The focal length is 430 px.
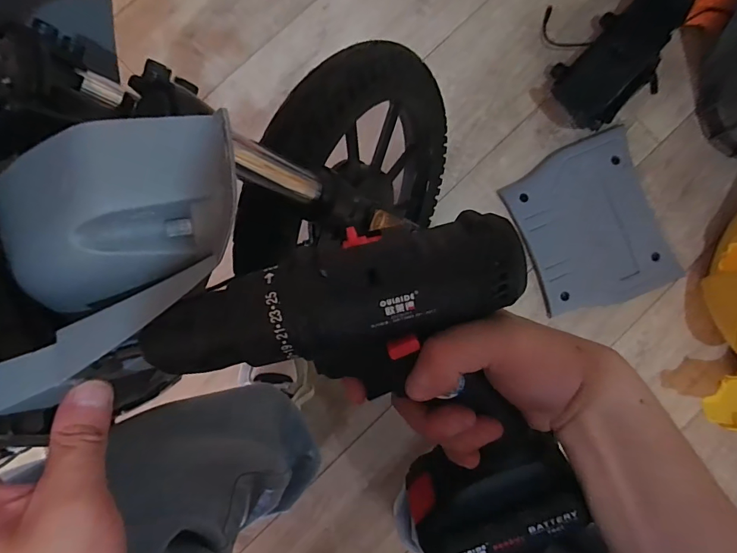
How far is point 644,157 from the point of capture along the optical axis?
76.4 cm

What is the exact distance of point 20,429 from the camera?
20.9 cm

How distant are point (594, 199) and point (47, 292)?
0.75 meters

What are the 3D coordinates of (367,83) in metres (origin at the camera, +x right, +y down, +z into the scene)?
(0.000, -0.181, 0.415)

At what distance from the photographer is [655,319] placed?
0.75 metres

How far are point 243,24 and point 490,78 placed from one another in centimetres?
43.6

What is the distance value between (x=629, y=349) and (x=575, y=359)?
2.235ft

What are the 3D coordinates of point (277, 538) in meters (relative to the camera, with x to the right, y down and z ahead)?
(-0.157, 0.453, 0.738)

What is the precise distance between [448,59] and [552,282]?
430 millimetres

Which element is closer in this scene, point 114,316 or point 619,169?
point 114,316

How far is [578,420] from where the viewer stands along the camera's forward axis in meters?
0.23

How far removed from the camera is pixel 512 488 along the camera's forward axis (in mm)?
249

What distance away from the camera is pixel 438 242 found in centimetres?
19.2

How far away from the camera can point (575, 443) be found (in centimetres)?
23.1

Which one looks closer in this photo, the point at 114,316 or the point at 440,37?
the point at 114,316

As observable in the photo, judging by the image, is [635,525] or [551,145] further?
[551,145]

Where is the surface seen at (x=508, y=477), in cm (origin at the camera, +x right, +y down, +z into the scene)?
(8.3, 11.9, 25.0)

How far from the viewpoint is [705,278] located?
736mm

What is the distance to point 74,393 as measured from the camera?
0.662 ft

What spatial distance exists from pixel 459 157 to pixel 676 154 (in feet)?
1.26

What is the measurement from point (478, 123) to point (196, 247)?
0.67m
